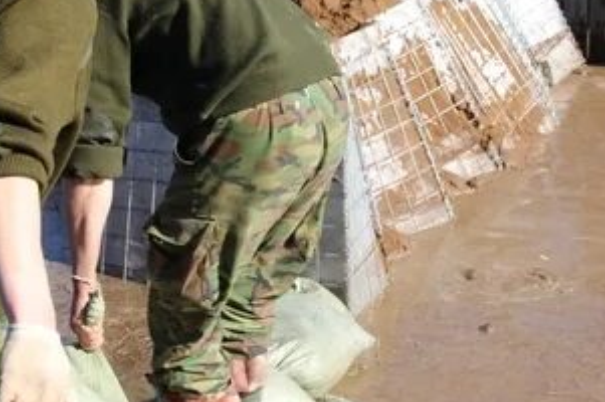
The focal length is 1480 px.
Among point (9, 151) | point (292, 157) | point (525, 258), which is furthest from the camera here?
point (525, 258)

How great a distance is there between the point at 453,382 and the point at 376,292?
716mm

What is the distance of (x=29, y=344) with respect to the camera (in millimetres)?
2022

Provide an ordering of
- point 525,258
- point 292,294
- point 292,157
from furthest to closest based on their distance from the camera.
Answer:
1. point 525,258
2. point 292,294
3. point 292,157

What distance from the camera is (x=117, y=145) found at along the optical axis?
3.15 meters

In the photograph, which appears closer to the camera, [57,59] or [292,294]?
[57,59]

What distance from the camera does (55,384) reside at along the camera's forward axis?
6.78 feet

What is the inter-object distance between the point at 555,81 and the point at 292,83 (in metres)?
4.70

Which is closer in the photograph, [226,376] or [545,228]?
[226,376]

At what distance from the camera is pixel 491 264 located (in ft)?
17.4

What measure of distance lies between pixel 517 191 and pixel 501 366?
1.75 metres

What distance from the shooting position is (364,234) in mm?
4967

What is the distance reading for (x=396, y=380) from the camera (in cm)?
440

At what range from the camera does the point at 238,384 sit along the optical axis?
336 cm

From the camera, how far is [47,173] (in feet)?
7.04

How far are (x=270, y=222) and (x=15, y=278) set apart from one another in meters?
1.21

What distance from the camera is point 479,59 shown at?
6497 mm

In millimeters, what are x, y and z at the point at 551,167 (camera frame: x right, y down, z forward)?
(1074, -144, 6392)

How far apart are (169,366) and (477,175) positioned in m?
3.17

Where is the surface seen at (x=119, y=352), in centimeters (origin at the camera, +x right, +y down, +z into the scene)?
(-57, 47, 462)

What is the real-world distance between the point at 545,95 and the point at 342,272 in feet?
8.39

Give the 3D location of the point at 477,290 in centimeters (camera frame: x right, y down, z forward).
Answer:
(60, 30, 508)

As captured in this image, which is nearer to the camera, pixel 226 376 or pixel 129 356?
pixel 226 376
